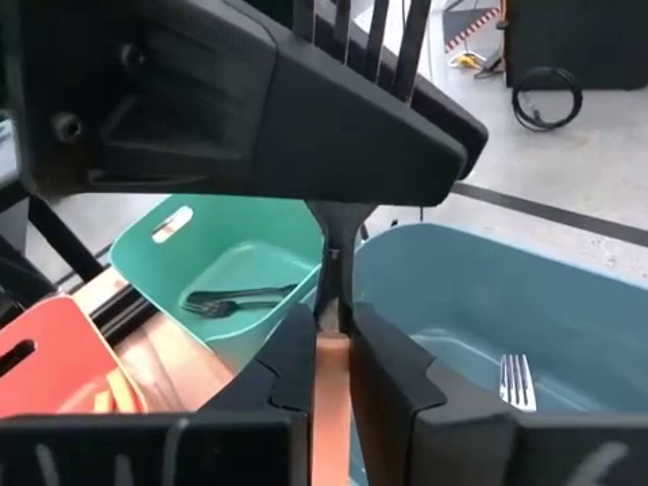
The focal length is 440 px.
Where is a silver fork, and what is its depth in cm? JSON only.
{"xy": [516, 382], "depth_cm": 33.7}
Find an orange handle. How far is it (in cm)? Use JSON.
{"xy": [331, 354], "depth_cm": 9.2}
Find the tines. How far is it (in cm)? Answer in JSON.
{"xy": [378, 41], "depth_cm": 9.0}
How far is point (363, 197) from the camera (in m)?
0.085
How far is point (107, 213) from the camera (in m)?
2.892
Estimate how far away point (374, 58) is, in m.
0.091
